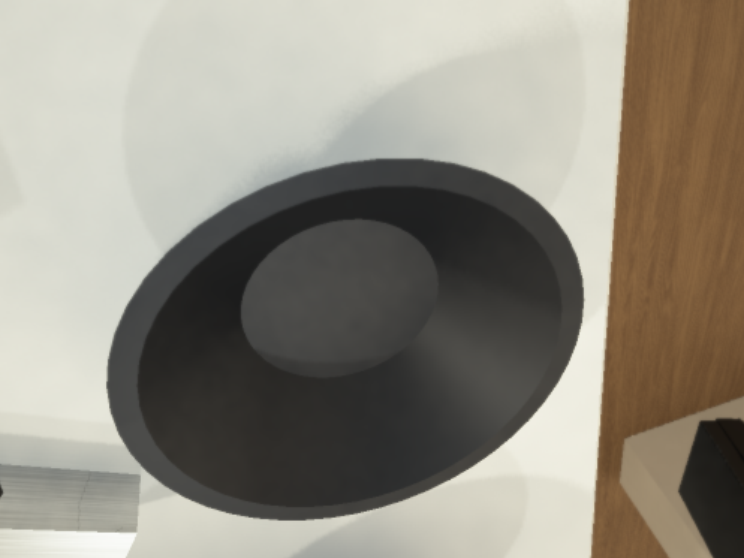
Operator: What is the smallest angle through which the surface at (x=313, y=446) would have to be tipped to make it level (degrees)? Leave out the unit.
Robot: 48
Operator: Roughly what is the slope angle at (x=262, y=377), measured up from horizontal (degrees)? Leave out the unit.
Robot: 48
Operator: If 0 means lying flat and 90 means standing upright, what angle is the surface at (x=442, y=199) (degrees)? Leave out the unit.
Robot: 48
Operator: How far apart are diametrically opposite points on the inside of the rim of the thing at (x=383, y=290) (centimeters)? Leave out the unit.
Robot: 7.3
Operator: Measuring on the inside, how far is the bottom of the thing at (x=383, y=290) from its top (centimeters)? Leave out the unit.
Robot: 1.9
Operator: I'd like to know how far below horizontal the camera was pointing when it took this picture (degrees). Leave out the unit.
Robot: 50
